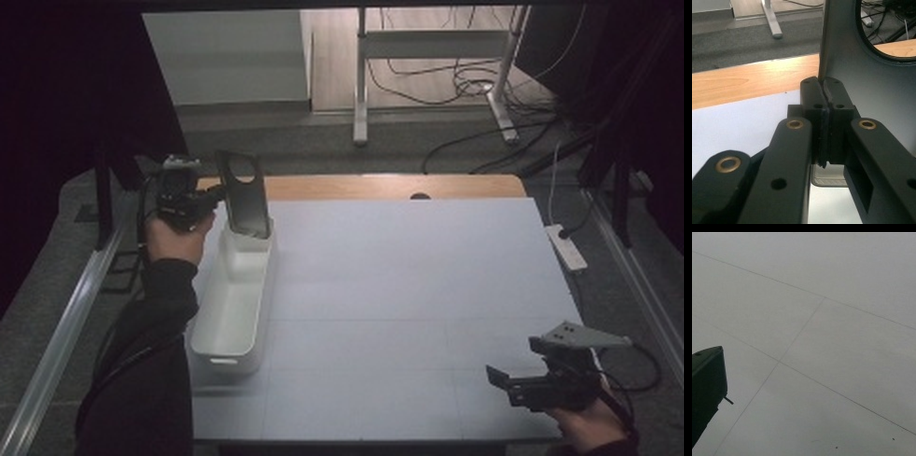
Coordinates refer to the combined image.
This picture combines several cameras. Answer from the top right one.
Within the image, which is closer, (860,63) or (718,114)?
(860,63)

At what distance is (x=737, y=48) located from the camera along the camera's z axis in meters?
1.354

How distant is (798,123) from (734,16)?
1692mm

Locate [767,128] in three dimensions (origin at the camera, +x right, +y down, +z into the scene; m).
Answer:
(-0.054, 0.024, 0.297)

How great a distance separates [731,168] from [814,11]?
6.165 feet

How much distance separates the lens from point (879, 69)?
12.2cm

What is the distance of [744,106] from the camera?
1.033ft

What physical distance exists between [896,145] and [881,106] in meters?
0.084

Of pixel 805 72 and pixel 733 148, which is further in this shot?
pixel 805 72

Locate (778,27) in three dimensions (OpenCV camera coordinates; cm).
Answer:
(-18.5, -60.9, 146.0)

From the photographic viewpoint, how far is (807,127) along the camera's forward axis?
0.253ft

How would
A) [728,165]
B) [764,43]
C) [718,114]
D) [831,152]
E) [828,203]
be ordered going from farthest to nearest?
1. [764,43]
2. [718,114]
3. [828,203]
4. [831,152]
5. [728,165]

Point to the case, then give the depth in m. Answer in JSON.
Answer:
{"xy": [896, 93], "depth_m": 0.137}

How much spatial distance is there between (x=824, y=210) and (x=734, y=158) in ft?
0.678

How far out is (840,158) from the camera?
3.52 inches

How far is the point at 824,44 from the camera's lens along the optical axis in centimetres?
11.0

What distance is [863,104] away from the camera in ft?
0.469

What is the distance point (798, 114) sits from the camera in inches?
3.74
